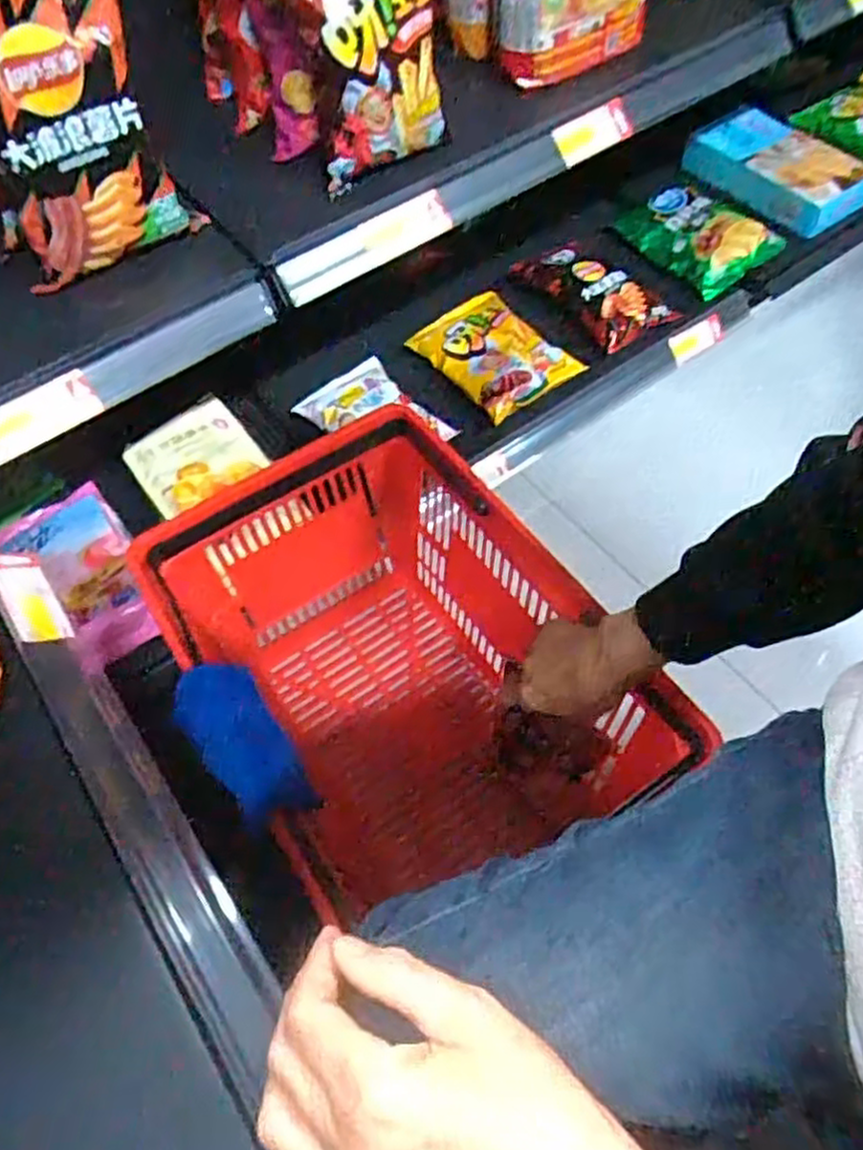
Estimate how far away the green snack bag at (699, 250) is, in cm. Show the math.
Endpoints: (613, 226), (785, 246)
True span ≈ 25.7 cm
Apparent span = √((785 - 613)² + (246 - 226)²) = 173 px
Focal length ≈ 760 px
Depth = focal length × true span / apparent span = 760 × 25.7 / 173 = 112.9 cm
